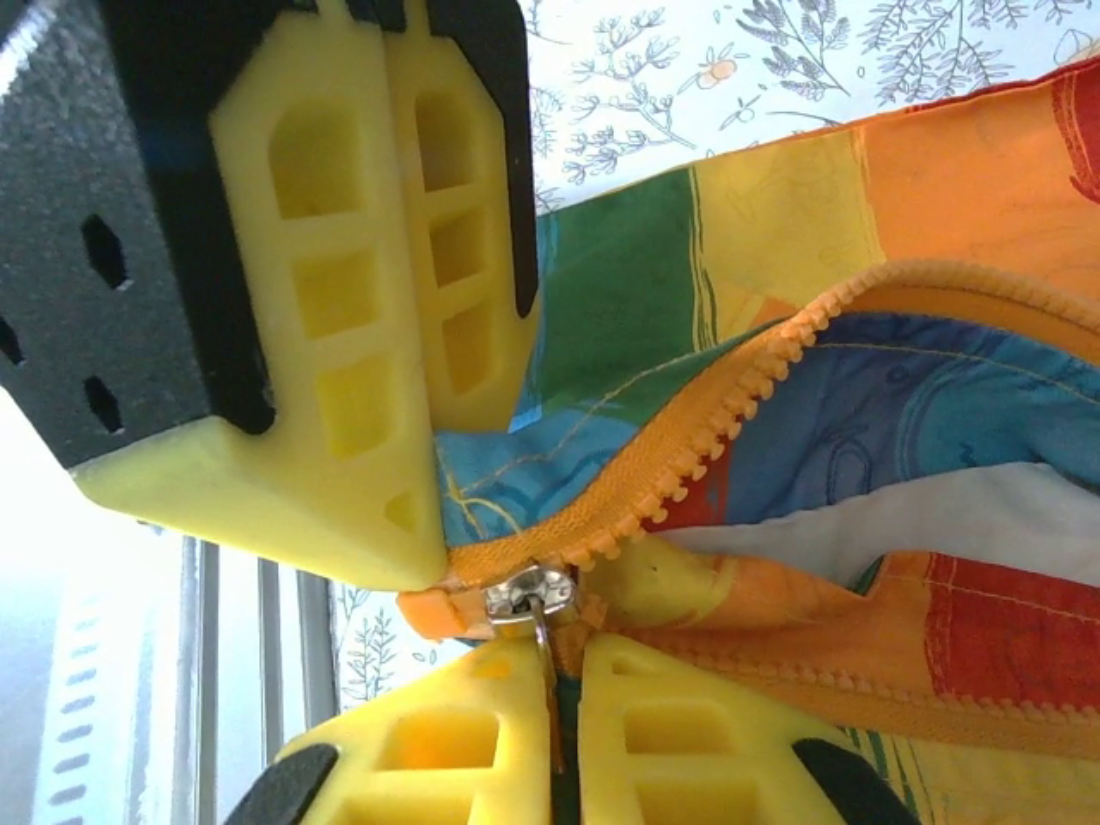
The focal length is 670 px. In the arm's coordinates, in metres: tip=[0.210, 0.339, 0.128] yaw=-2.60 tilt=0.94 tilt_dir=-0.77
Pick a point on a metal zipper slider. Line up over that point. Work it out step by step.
Metal zipper slider: at (533, 602)
Spot straight below the gripper: (694, 701)
Error right in the image ≈ 0.001 m
Error up in the image ≈ 0.007 m
Image right, in the arm's axes = (cos(yaw), sin(yaw)) = (cos(-2.60), sin(-2.60)) = (-0.857, -0.516)
Image up, in the arm's axes = (-sin(yaw), cos(yaw)) = (0.516, -0.857)
Move = error right × image right + error up × image up = 0.001 × (-0.857, -0.516) + 0.007 × (0.516, -0.857) = (0.003, -0.007) m
Goal = tip + move = (0.210, 0.339) + (0.003, -0.007) = (0.213, 0.332) m
Distance to move = √(0.003² + (-0.007)²) = 0.008 m
Lined up before moving (within 0.02 m)? 0.008 < 0.02, so yes
